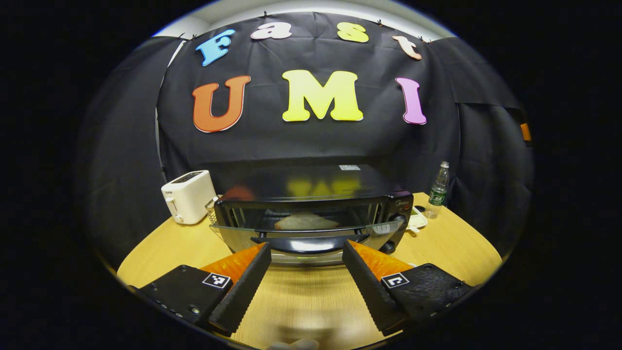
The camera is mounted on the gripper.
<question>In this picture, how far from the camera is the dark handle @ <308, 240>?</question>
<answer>About 0.152 m</answer>
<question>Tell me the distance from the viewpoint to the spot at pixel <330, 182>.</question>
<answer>About 0.267 m</answer>
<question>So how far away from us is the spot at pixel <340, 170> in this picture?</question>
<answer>About 0.338 m</answer>
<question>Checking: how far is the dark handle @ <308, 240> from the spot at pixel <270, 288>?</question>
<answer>About 0.192 m</answer>
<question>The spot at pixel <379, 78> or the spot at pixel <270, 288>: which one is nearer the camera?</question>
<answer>The spot at pixel <270, 288></answer>
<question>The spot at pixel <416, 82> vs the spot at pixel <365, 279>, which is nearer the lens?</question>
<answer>The spot at pixel <365, 279></answer>
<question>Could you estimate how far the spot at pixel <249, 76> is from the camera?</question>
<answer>About 0.486 m</answer>
